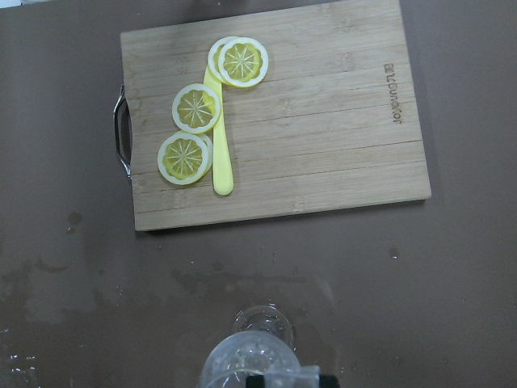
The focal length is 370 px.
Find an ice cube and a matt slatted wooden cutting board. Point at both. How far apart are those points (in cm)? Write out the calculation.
Ice cube: pixel (281, 375), depth ≈ 16.3 cm
Matt slatted wooden cutting board: pixel (323, 145), depth ≈ 41.7 cm
Offset in the image plane ≈ 14.7 cm
Depth offset = 41.7 - 16.3 = 25.4 cm
Straight-line distance = √(offset in the image plane² + depth offset²) = √(14.7² + 25.4²) = 29.3 cm
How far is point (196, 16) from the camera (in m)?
0.457
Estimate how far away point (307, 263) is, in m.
0.421
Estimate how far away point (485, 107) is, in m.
0.425
